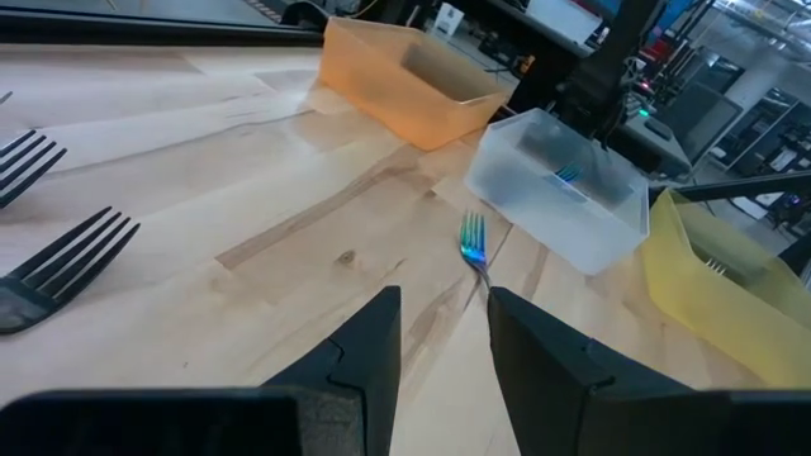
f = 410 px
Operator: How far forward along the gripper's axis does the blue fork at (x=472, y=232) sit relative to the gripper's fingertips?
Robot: 25.2 centimeters in the pointing direction.
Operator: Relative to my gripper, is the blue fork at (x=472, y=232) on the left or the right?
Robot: Right, judging by the image.
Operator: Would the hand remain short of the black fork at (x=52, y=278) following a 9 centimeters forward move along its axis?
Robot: No
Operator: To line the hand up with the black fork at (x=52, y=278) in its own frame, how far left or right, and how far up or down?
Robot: Move 16.3 centimeters to the left and 2.3 centimeters down.
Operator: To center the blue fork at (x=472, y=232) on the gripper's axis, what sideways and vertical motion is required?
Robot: Aligning the claw with the blue fork at (x=472, y=232) in the gripper's frame takes 4.6 centimeters to the right and 7.2 centimeters down.
